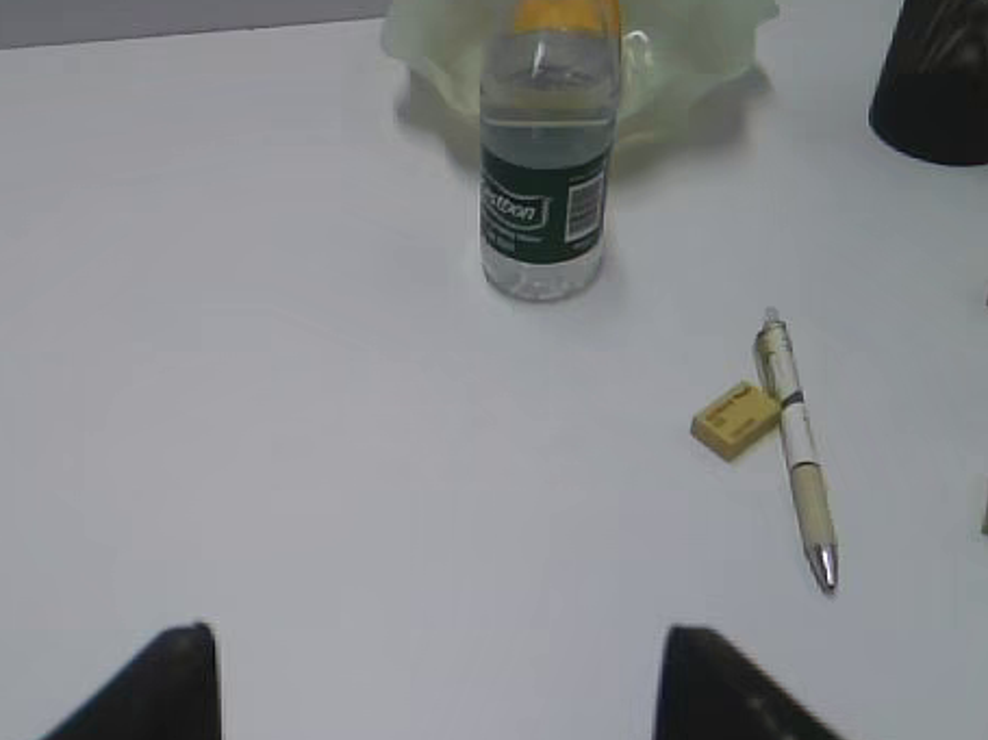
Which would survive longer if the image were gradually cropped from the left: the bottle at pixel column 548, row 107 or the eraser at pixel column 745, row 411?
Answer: The eraser
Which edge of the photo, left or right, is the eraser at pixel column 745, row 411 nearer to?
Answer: Right
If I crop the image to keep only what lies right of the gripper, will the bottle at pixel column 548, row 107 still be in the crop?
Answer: Yes
